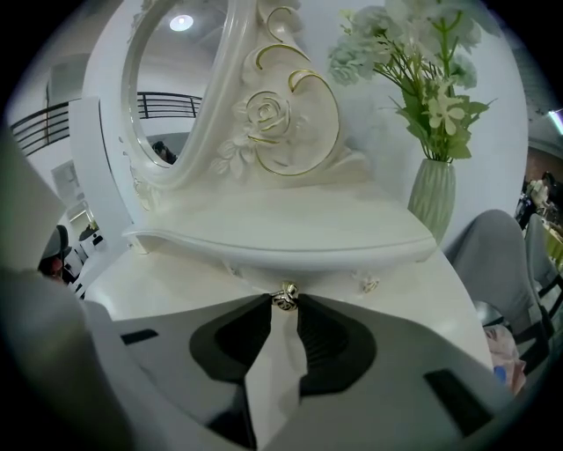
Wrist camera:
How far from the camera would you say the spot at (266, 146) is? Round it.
Roughly 16 cm
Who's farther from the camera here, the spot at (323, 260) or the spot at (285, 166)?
The spot at (285, 166)
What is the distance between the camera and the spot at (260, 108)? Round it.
Roughly 13 cm
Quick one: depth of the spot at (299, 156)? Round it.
Roughly 16 cm
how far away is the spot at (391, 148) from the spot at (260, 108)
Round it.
Roughly 16 cm
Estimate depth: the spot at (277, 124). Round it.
Roughly 13 cm
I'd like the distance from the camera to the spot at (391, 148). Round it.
Roughly 12 cm
